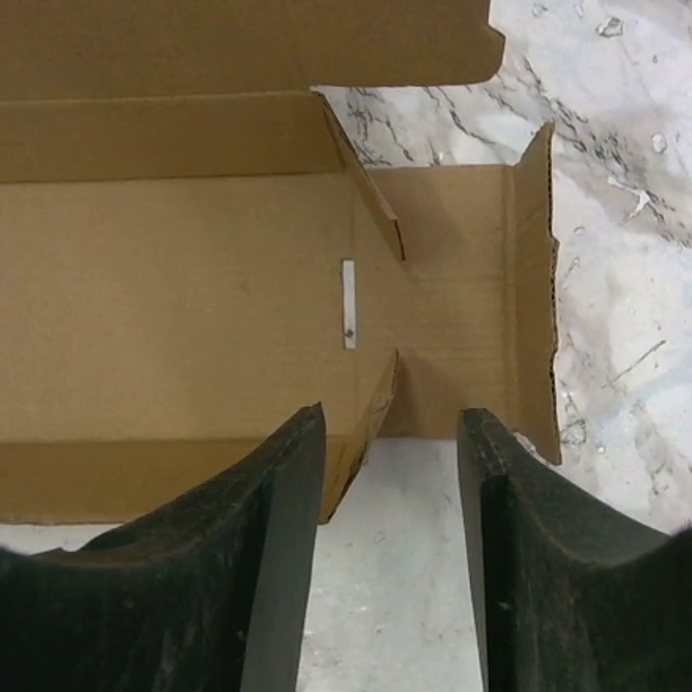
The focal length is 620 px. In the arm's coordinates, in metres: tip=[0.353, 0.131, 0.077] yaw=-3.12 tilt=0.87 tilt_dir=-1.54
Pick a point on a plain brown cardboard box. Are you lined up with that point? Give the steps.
Plain brown cardboard box: pixel (144, 205)
Where the gripper would land, going straight down: (397, 397)
Offset right in the image ≈ -0.086 m
Offset up in the image ≈ 0.065 m
Image right, in the arm's axes = (cos(yaw), sin(yaw)) = (cos(-3.12), sin(-3.12)) = (-1.000, -0.022)
Image up, in the arm's axes = (-sin(yaw), cos(yaw)) = (0.022, -1.000)
Move = offset right × image right + offset up × image up = -0.086 × (-1.000, -0.022) + 0.065 × (0.022, -1.000) = (0.087, -0.063) m
Target = tip + move = (0.353, 0.131) + (0.087, -0.063) = (0.440, 0.068) m
Distance to move = √(0.087² + (-0.063)²) = 0.107 m
Lined up (within 0.02 m)? 0.107 ≥ 0.02, so no
